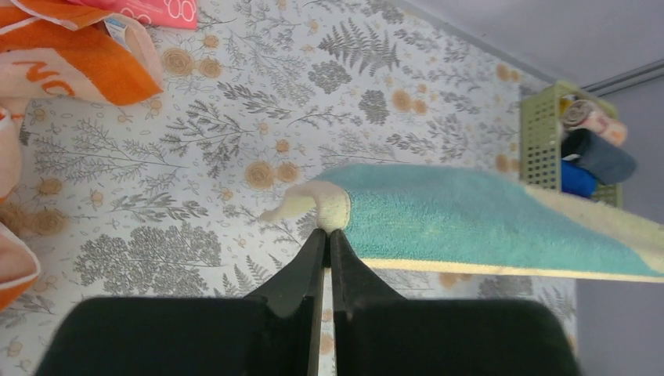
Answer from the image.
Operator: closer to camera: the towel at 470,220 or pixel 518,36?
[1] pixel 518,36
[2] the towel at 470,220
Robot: 2
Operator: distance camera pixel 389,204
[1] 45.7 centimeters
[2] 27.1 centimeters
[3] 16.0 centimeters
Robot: 3
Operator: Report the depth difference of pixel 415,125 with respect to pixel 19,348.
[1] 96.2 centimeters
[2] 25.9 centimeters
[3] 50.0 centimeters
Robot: 2
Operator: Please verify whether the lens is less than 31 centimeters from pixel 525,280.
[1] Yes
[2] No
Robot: 2
